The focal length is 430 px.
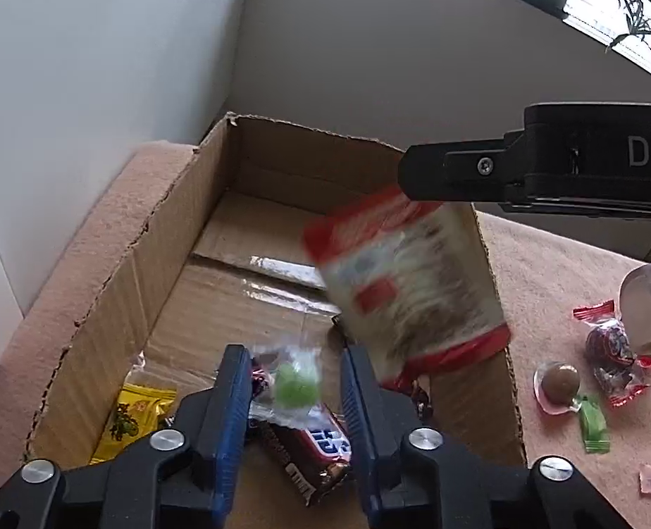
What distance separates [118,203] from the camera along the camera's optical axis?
274mm

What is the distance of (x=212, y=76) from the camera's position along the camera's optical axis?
1.786 ft

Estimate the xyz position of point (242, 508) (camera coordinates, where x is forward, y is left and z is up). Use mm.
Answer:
(155, 32, -100)

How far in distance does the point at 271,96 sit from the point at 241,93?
5.5 cm

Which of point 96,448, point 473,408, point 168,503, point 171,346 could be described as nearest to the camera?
point 168,503

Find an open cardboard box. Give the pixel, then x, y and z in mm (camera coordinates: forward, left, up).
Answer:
(107, 313), at (151, 83, -20)

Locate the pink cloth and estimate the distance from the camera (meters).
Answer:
(572,270), 0.350 meters

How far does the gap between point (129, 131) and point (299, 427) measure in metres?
0.27

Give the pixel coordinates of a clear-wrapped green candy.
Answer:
[294,387]

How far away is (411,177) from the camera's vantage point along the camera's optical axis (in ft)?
0.46

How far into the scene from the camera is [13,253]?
0.18m

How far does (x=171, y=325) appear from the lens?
0.21m

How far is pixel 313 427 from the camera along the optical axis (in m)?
0.16

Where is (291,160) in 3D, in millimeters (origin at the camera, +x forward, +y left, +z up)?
(289, 23, 70)

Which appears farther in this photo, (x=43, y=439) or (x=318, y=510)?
(x=318, y=510)

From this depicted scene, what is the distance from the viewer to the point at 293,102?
0.72 metres

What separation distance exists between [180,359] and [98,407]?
5.4cm

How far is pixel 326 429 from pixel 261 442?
0.03m

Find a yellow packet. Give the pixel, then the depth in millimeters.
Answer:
(132, 415), 160 millimeters

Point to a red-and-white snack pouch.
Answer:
(410, 284)

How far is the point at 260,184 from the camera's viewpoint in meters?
0.30

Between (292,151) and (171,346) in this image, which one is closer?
(171,346)
